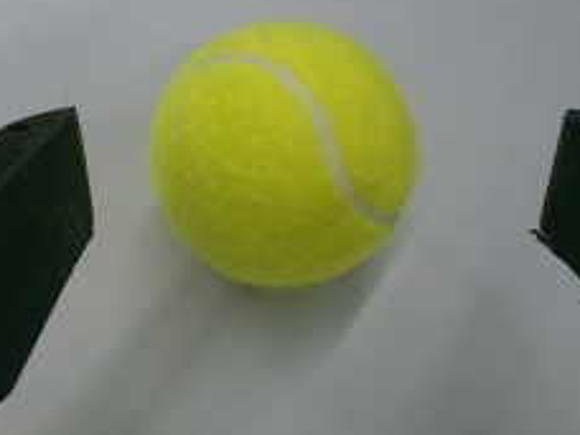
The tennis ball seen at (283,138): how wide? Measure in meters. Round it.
0.06 m

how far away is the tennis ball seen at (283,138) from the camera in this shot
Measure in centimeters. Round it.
11 cm

